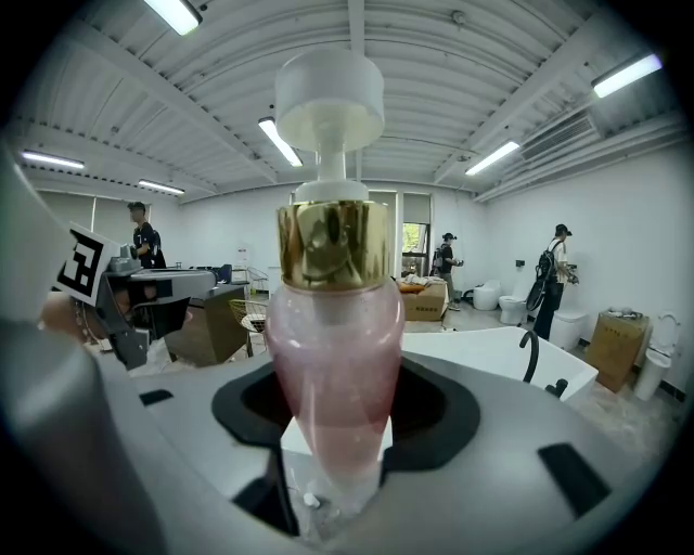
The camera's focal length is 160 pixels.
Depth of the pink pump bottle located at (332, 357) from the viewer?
Around 0.07 m.
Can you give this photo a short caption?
Pump bottle held up close in a bathroom showroom-like space
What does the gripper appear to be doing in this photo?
It seems to be gripping or handling a pump bottle.
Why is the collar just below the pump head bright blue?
It isn't blue; it's shiny gold.
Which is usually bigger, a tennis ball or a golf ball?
A tennis ball is usually bigger than a golf ball.
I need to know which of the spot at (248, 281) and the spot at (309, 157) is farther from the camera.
The spot at (248, 281).
